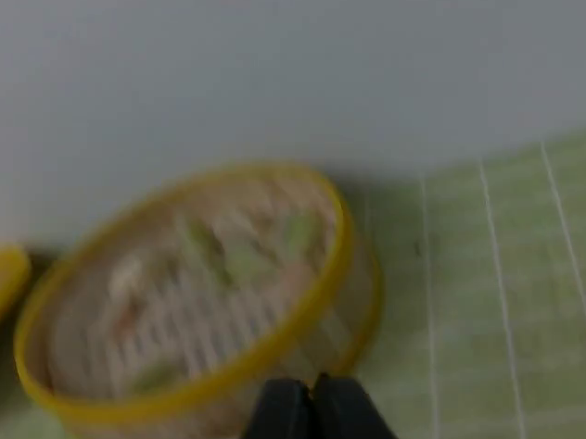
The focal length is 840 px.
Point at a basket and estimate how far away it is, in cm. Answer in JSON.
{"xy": [267, 341], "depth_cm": 49.3}
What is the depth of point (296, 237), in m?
0.612
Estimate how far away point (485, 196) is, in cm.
62.5
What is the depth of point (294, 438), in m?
0.096
